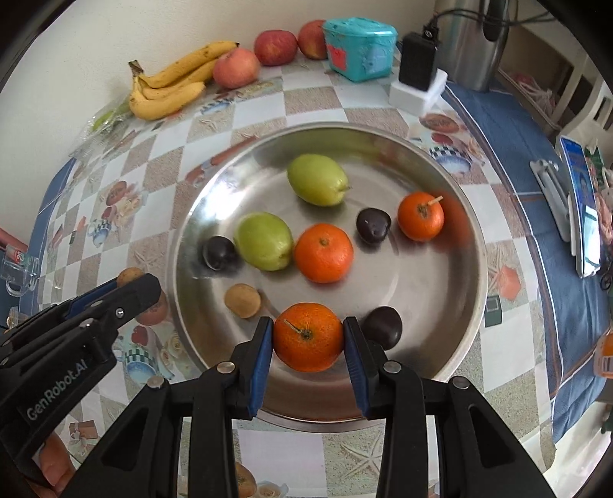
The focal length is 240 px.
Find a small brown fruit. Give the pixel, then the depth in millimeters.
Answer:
[242,301], 158 millimeters

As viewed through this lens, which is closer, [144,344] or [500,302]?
[500,302]

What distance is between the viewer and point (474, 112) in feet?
0.683

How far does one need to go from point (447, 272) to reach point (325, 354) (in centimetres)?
11.5

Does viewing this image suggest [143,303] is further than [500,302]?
No

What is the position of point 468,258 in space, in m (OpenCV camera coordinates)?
(0.116, -0.003, 0.138)

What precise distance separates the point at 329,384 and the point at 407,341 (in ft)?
0.206

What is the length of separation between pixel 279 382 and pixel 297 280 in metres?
0.076

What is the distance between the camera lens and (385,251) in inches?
6.84

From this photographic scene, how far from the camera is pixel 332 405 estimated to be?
5.10 inches

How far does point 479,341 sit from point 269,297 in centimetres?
17.0

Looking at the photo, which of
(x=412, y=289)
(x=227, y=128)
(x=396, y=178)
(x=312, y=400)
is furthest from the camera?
(x=227, y=128)

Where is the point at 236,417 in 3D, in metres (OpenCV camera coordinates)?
(-0.023, 0.051, 0.063)

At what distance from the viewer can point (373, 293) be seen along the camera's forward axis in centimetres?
16.6

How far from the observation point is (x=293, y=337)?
105 mm

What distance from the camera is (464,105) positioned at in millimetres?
213

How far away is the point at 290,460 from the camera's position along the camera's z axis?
5.21 inches

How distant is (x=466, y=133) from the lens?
0.651ft
